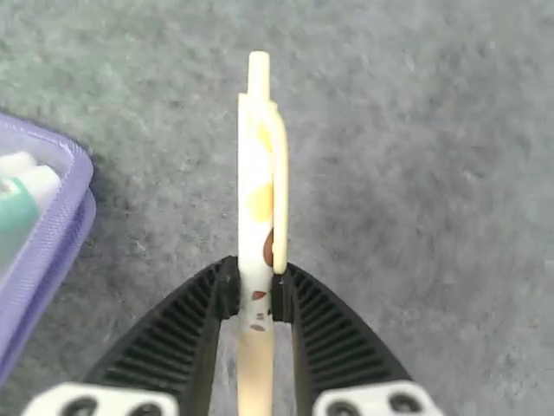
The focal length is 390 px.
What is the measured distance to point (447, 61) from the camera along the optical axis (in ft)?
0.639

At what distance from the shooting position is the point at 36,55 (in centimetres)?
17.1

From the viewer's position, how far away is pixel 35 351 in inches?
7.10

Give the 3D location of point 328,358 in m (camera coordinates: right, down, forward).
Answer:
(0.010, 0.034, 0.089)

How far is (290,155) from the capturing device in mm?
189

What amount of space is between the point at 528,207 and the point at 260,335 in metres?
0.163

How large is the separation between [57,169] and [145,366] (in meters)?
0.127

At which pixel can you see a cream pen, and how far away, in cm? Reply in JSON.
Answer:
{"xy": [257, 174], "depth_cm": 11.8}

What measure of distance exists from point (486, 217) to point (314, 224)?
91mm

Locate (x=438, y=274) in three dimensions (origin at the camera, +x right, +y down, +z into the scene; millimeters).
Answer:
(80, 34, 203)

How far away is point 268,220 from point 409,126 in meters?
0.110

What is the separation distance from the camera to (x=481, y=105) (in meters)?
0.199

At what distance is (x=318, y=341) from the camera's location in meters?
0.095

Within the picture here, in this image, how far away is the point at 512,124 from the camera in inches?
7.94

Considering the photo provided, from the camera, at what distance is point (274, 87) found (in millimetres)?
185
